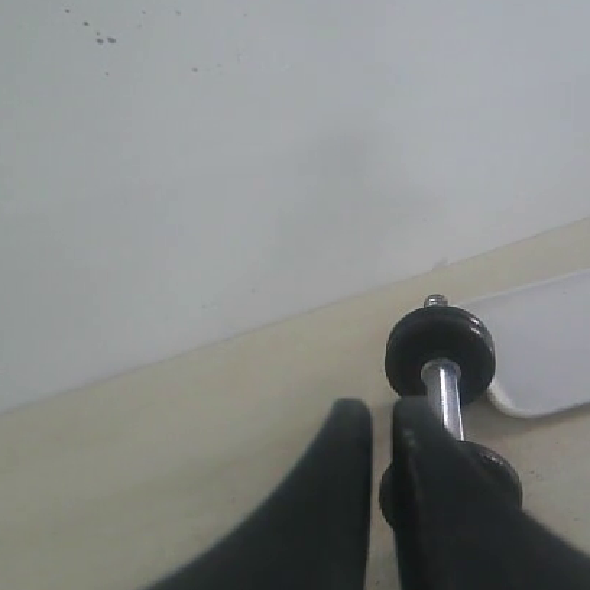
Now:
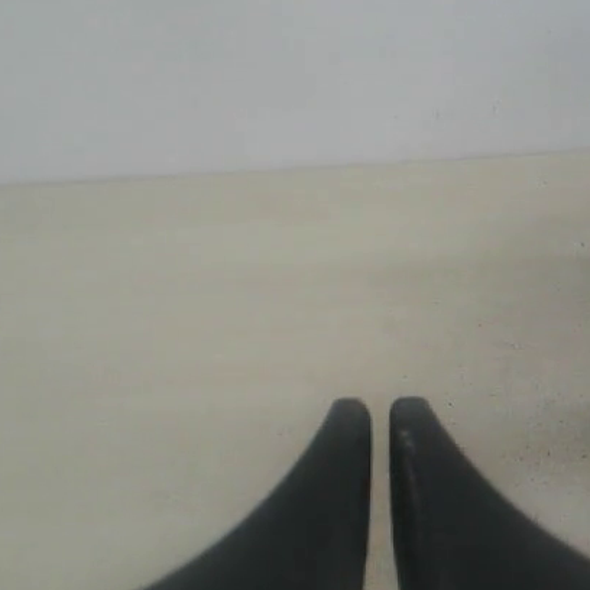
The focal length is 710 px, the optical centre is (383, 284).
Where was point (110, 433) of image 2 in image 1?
out of view
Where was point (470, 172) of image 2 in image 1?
[246, 351]
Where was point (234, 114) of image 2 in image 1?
[12, 358]
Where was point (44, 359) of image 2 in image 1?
out of view
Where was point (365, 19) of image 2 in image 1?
[117, 251]
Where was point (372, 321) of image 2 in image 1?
[181, 537]
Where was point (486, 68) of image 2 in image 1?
[236, 263]
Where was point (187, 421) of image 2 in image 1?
out of view
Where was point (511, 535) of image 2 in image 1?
on the gripper
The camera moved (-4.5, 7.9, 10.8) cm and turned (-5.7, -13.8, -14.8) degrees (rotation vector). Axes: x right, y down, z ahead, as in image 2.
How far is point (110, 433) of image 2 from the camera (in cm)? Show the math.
In image 1: out of view, so can't triangulate
Depth by eye: about 37.3 cm
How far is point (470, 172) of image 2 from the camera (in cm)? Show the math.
In image 1: (246, 351)
Lens distortion: small
Corrected for the turn = (246, 351) rotated by (5.7, 13.8, 14.8) degrees = (414, 265)
Parallax in y = 265 - 172 = 93 px
Pixels from centre = 265 - 284 = -19 px
Depth = (focal length * move down - pixels from centre * move ahead) / parallax = (710 * 7.9 - (-19) * 10.8) / 93 = (5609 - (-205.2)) / 93 = 5814.2 / 93 = 62.5 cm
